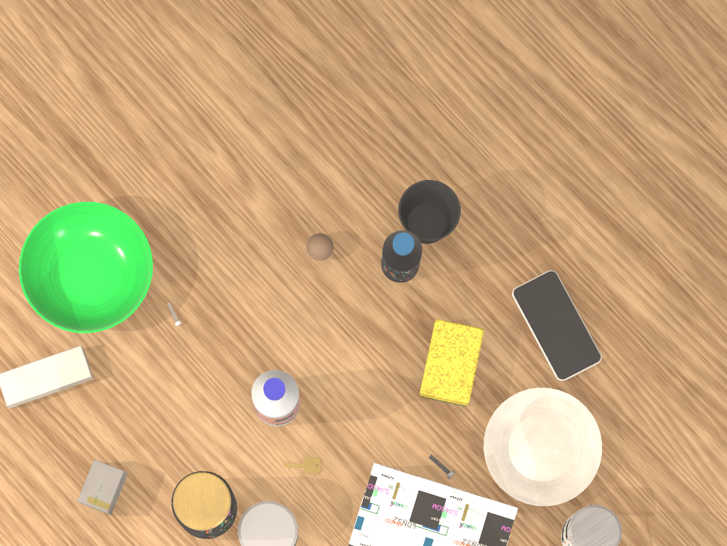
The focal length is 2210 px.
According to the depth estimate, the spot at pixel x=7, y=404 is 3.14 m from the camera.
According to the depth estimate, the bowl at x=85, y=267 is 3.20 m from the camera.
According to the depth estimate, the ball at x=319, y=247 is 3.18 m from the camera.
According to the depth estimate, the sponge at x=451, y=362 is 3.15 m from the camera.
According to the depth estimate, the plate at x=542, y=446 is 3.16 m from the camera.
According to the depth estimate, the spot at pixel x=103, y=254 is 3.21 m from the camera.
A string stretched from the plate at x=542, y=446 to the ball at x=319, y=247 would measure 0.43 m.
